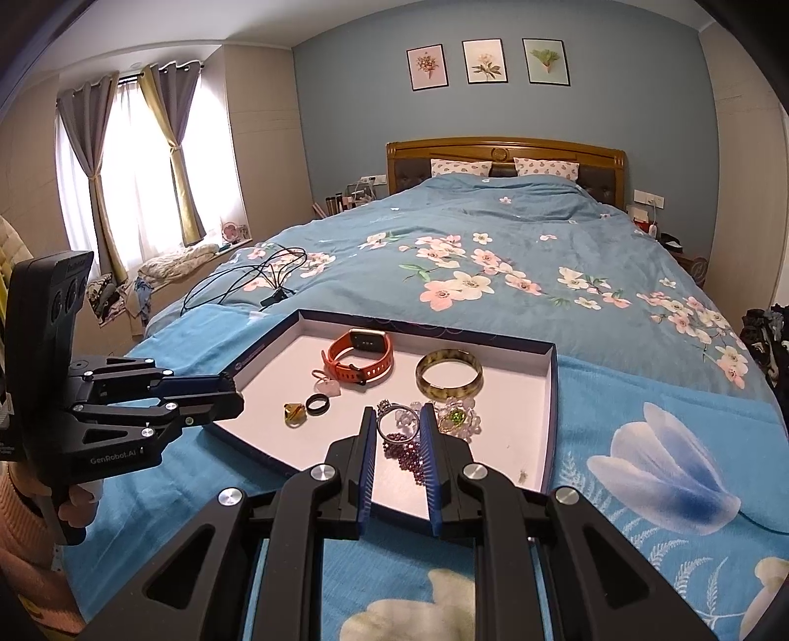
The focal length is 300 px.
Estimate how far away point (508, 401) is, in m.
0.24
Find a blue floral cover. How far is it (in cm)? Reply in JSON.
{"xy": [543, 267], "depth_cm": 71.9}
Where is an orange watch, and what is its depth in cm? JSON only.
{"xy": [357, 339], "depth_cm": 31.8}
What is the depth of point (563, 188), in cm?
140.2
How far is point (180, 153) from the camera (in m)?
1.62
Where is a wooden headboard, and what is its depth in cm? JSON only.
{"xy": [601, 172], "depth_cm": 140.6}
